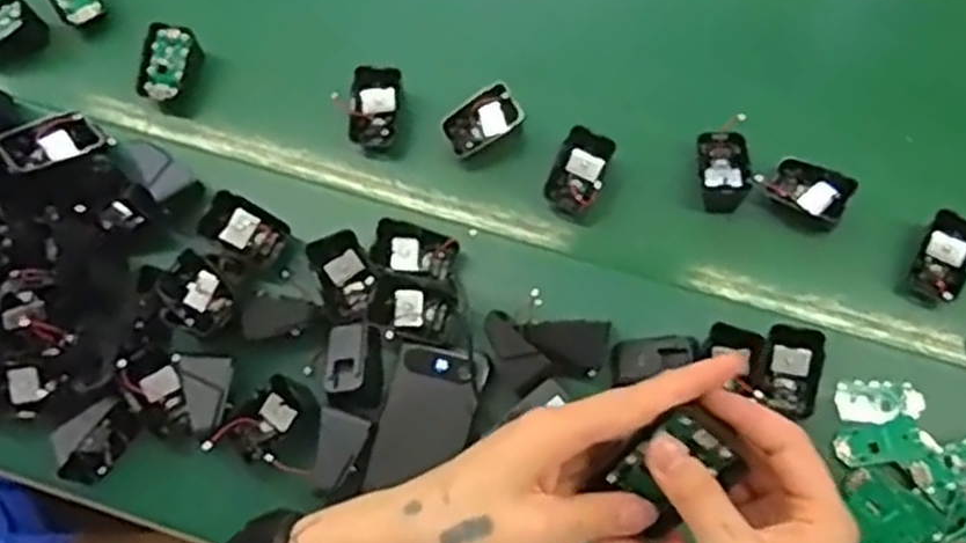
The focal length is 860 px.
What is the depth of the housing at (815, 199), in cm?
72.5
